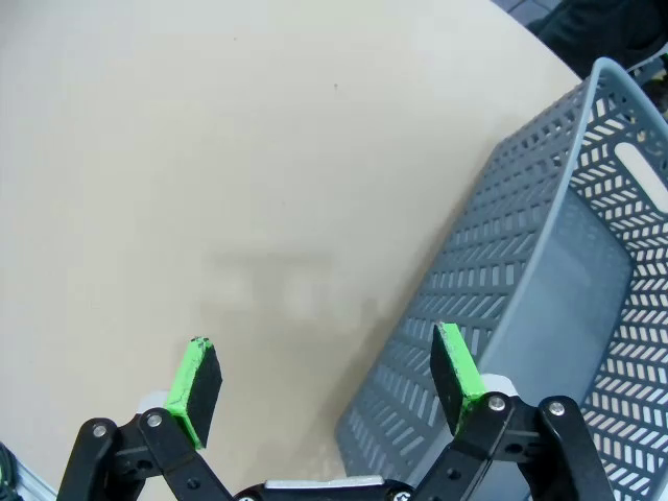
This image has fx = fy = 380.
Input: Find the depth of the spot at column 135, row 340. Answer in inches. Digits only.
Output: 9.0
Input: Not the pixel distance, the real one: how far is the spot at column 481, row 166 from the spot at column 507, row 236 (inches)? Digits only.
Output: 5.2
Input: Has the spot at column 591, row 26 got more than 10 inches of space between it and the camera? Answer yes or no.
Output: Yes.
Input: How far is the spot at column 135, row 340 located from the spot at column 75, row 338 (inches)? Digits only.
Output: 1.9
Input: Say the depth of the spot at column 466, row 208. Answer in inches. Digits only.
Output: 10.9
